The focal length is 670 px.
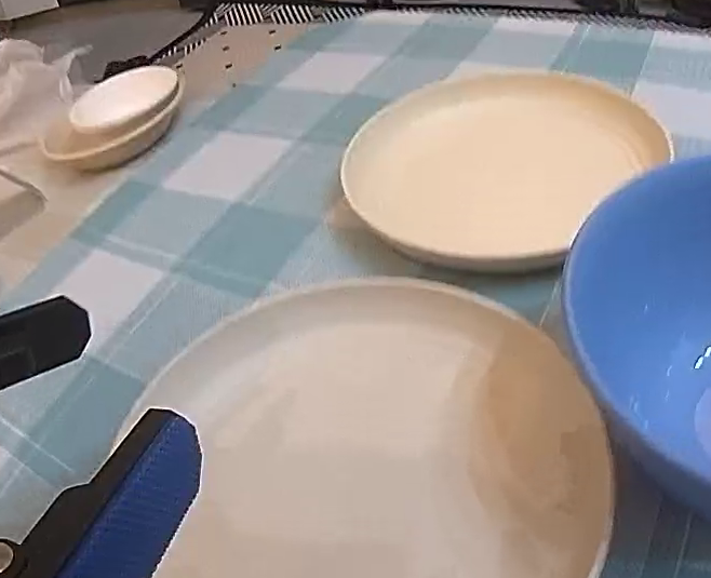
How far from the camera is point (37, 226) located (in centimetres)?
70.5

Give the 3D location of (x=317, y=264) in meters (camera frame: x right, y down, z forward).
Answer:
(-0.024, -0.015, 0.415)

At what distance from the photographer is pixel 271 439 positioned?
0.313 m

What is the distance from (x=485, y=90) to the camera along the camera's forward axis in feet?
1.637

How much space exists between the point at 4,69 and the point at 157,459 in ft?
3.223

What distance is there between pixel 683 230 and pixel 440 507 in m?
0.165

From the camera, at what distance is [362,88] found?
22.74 inches

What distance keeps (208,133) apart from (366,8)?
5.878ft

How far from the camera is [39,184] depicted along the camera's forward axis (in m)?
0.776

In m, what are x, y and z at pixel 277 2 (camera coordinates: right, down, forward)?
(-0.327, -1.068, 2.328)

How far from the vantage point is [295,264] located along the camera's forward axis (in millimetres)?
420

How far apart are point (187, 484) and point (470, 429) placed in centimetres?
19.9

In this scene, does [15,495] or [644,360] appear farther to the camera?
[15,495]

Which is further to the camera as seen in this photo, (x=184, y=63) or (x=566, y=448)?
(x=184, y=63)

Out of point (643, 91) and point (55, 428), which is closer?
point (55, 428)

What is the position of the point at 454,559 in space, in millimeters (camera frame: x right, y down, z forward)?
(36, 110, 249)

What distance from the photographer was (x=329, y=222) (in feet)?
1.449

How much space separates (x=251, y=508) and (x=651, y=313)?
0.657ft

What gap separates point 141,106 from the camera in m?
0.753

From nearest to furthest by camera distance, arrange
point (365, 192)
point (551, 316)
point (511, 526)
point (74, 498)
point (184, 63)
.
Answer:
point (74, 498) → point (511, 526) → point (551, 316) → point (365, 192) → point (184, 63)

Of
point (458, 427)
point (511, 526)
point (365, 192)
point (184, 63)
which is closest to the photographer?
point (511, 526)

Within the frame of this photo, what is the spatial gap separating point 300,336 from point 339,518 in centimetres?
10.3

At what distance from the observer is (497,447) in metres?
0.280
